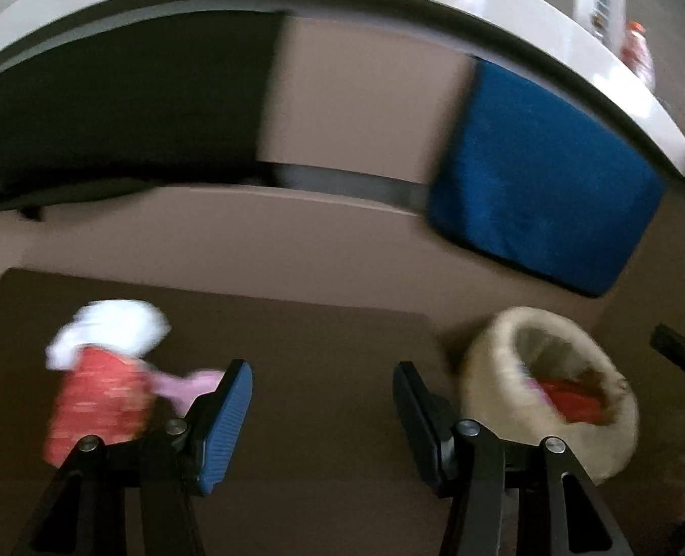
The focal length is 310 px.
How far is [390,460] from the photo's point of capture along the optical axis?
20.3cm

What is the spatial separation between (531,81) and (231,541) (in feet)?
1.38

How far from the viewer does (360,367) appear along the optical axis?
0.900ft

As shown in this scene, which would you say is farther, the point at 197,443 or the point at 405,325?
the point at 405,325

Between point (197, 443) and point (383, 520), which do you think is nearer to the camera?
point (197, 443)

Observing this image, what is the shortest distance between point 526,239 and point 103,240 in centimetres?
46.7

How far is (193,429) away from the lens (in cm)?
7.1

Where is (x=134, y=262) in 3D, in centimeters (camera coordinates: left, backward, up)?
(23.0, -29.2, 1.9)

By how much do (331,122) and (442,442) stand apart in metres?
0.24

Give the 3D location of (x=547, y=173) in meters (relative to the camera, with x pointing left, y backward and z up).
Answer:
(-0.209, -0.253, 0.105)

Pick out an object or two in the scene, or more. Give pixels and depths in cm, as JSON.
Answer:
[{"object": "tabletop", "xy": [320, 348], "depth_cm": 28.5}]

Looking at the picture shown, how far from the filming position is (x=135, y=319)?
195 millimetres

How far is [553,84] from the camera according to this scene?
21.1cm

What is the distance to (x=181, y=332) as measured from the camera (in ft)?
0.85

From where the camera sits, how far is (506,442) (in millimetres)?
72

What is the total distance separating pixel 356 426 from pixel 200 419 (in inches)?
6.88

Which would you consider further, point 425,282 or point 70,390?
point 425,282

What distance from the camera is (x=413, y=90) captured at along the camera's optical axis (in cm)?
21.7
